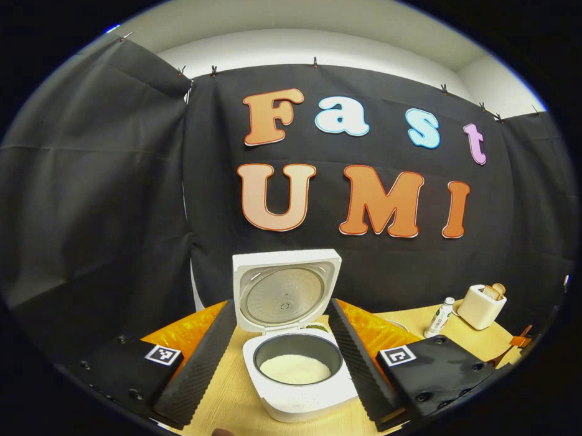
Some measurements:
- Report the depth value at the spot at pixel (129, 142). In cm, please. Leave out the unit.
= 49.6
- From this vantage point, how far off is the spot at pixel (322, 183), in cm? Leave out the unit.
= 77.7
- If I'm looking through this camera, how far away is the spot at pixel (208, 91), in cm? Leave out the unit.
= 79.4
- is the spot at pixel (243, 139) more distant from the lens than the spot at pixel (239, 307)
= yep
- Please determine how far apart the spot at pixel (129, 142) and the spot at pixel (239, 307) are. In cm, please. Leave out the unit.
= 73.0
